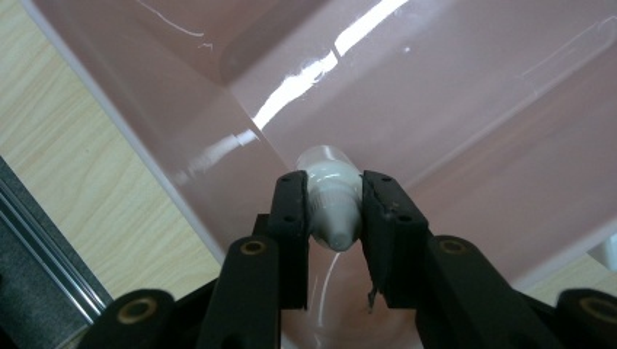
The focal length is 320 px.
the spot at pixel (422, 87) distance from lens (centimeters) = 19.4
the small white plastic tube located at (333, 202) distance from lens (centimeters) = 9.3
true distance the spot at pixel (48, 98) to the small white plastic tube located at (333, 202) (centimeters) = 24.0
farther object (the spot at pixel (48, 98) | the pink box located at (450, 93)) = spot at pixel (48, 98)
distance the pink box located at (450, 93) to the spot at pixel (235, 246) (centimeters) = 17.1
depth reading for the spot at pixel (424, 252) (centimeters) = 7.2
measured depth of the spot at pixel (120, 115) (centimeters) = 8.1
